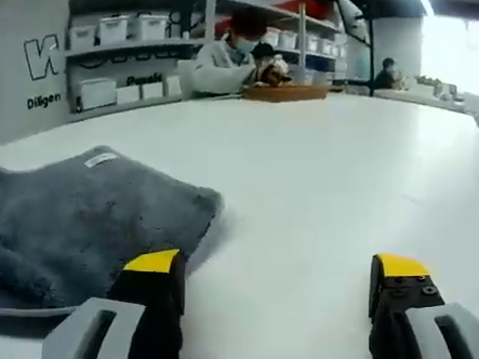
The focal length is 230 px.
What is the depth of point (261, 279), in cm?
12.0
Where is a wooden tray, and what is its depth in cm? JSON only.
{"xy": [287, 93], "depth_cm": 91.6}
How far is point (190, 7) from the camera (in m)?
2.32
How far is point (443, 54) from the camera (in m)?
3.53
